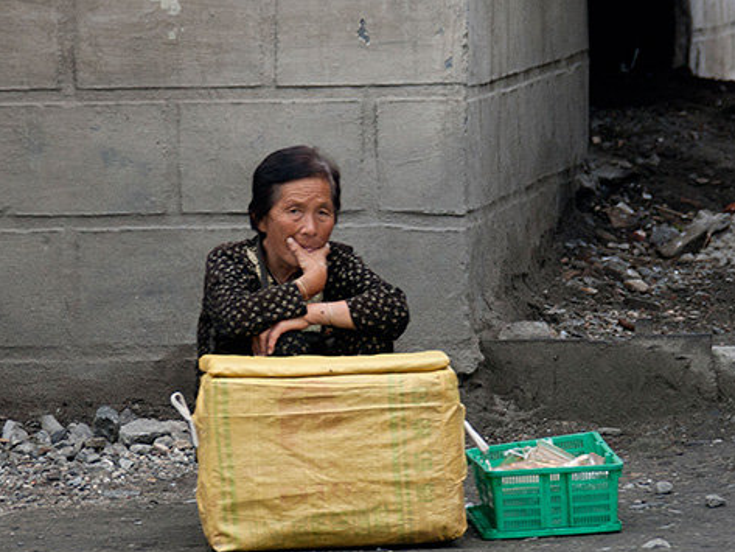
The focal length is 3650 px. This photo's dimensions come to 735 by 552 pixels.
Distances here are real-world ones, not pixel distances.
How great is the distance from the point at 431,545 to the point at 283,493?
58 centimetres

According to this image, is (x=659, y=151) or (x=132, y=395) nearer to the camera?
(x=132, y=395)

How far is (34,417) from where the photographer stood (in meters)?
13.9

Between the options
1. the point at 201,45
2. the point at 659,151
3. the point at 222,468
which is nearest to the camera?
the point at 222,468

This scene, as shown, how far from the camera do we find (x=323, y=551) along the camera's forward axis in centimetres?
1069

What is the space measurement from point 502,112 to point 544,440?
3.11 meters

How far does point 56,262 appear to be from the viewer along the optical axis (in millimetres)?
13817

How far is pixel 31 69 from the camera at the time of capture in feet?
44.6

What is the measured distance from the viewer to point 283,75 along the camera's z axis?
44.5 ft

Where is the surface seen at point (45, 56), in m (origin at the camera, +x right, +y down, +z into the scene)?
(-1.20, -0.81, 13.57)

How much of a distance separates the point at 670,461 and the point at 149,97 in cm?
241

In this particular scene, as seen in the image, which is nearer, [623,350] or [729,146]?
[623,350]

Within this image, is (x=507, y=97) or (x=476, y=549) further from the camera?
(x=507, y=97)

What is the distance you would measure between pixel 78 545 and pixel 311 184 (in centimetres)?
132

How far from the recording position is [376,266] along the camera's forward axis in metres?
13.7

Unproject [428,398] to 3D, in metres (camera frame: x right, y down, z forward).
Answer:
(0.17, 0.35, 10.44)

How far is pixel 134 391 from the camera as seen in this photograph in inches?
552

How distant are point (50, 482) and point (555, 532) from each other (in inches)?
102

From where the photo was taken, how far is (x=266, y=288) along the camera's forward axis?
10.9 metres

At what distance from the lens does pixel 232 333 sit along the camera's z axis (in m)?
10.8

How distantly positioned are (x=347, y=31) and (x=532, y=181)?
7.21 feet

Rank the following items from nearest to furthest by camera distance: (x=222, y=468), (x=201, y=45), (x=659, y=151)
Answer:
1. (x=222, y=468)
2. (x=201, y=45)
3. (x=659, y=151)

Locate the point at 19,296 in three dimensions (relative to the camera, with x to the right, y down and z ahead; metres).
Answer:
(-1.32, 0.08, 13.88)
